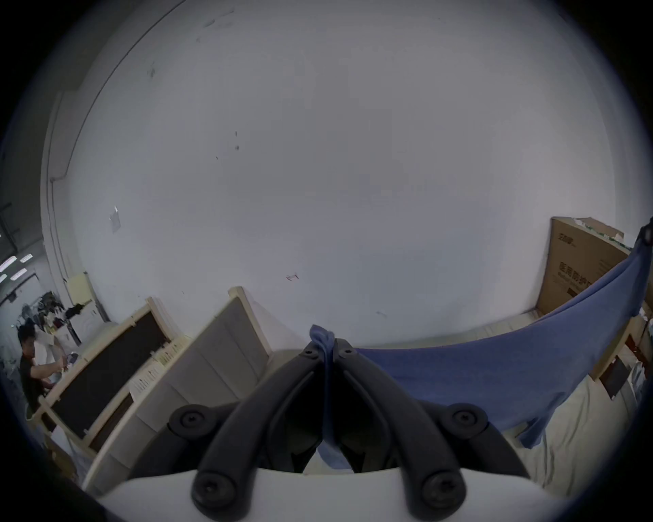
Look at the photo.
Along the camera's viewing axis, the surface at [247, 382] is 67.3cm out.
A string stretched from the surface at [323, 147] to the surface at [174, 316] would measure 135.0cm.
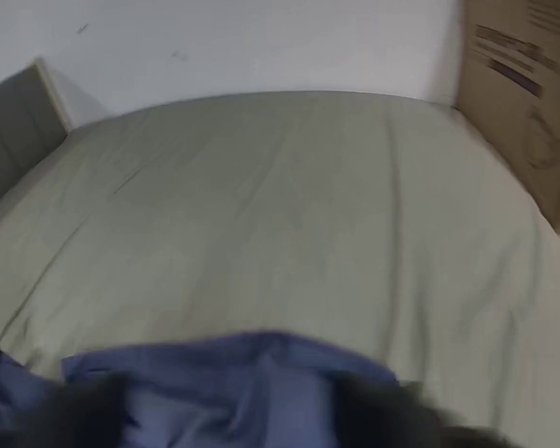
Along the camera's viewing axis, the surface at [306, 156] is 49.5cm out.
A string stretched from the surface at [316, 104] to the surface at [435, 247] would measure 52.2cm.
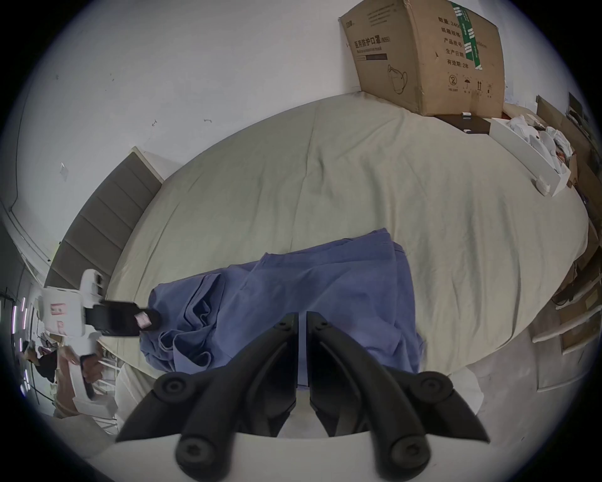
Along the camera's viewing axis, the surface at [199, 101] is 71.9cm out.
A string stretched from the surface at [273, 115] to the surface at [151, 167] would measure 97.1cm.
